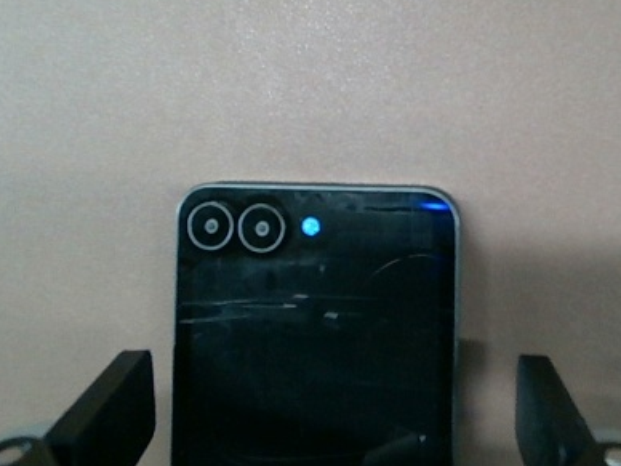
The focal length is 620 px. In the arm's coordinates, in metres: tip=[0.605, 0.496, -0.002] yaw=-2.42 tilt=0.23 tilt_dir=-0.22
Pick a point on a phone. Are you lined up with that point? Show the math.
Phone: pixel (312, 351)
Going straight down, the gripper lands at: (340, 370)
Offset right in the picture ≈ -0.005 m
Offset up in the picture ≈ 0.007 m
Picture right, in the arm's axes = (cos(yaw), sin(yaw)) = (cos(-2.42), sin(-2.42)) = (-0.751, -0.661)
Picture up, in the arm's axes = (-sin(yaw), cos(yaw)) = (0.661, -0.751)
Move = offset right × picture right + offset up × picture up = -0.005 × (-0.751, -0.661) + 0.007 × (0.661, -0.751) = (0.008, -0.002) m
Target = tip + move = (0.605, 0.496) + (0.008, -0.002) = (0.613, 0.494) m
Distance to move = √(0.008² + (-0.002)²) = 0.008 m
Lined up (within 0.02 m)? 0.008 < 0.02, so yes
